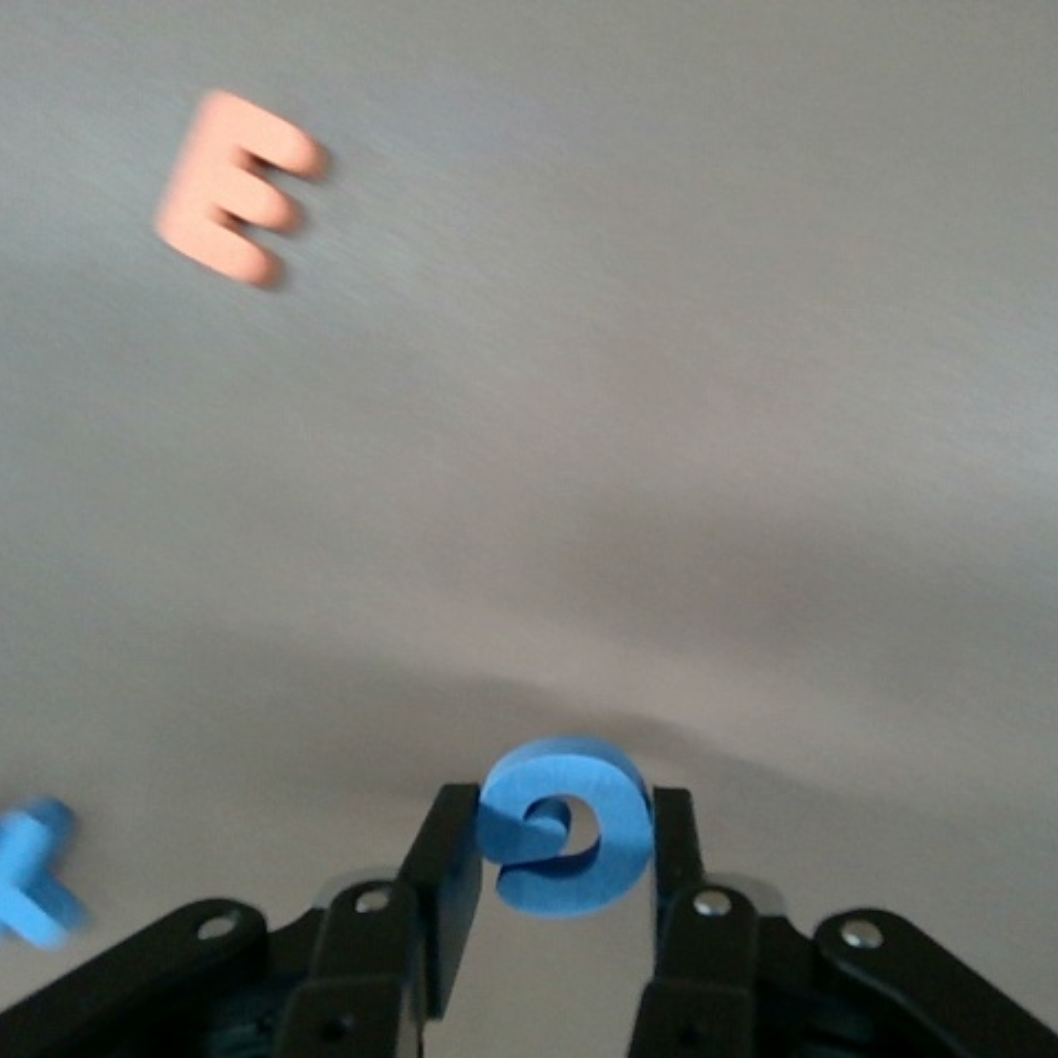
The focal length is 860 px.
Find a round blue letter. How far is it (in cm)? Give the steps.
Location: (560, 827)
Edge pixels: (553, 738), (576, 915)
Size in the image = sqrt((576 - 553)^2 + (915 - 738)^2) = 178 px
Physical size ≈ 3.2 cm
Distance = focal length * physical size / size in the image = 860 * 3.2 / 178 = 15.5 cm
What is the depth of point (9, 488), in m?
0.18
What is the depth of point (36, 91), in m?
0.17
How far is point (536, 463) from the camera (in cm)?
17.8
